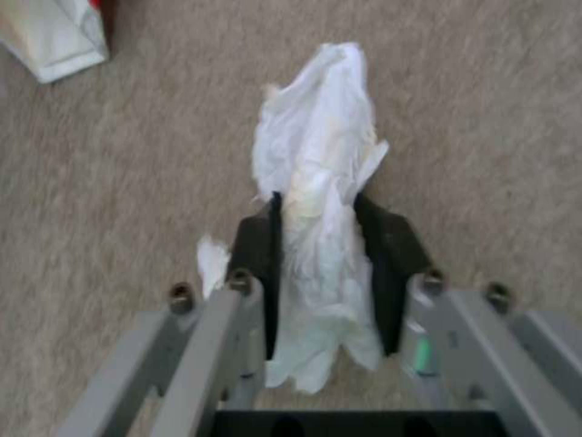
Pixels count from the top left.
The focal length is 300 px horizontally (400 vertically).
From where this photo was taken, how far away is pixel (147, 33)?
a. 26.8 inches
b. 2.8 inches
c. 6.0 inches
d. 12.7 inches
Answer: c
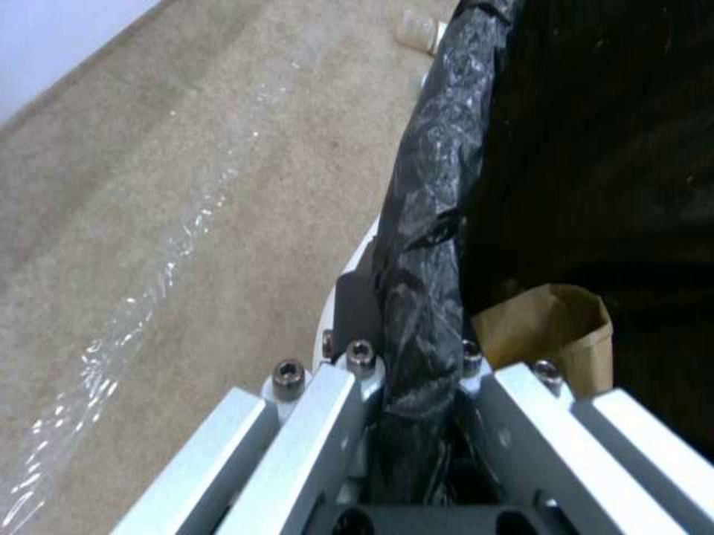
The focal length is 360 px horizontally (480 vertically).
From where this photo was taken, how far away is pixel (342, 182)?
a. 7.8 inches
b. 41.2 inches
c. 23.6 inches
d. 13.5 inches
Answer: c
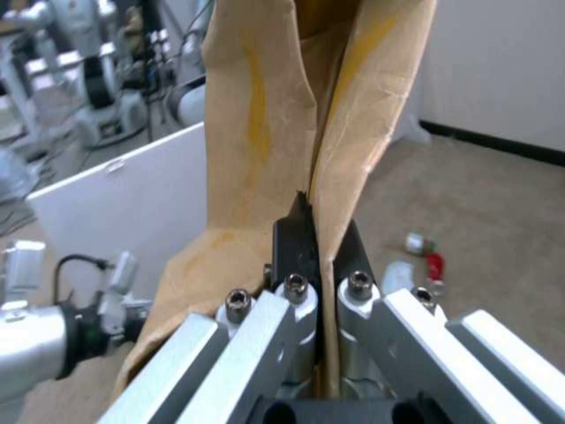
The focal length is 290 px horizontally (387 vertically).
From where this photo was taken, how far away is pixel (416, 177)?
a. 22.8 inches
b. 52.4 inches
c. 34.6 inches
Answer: b
